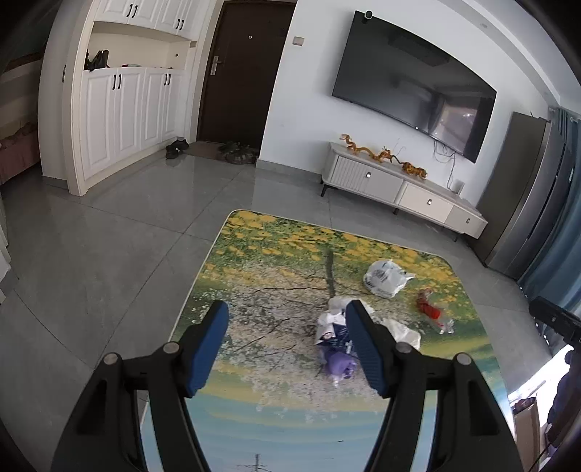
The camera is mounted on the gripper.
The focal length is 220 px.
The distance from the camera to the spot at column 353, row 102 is 1503 millimetres.
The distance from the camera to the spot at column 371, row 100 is 1439 millimetres.
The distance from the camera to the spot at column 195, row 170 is 1749 millimetres.
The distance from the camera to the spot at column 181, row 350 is 69 millimetres.
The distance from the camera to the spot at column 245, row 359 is 229 millimetres.
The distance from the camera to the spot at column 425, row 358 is 66 millimetres.
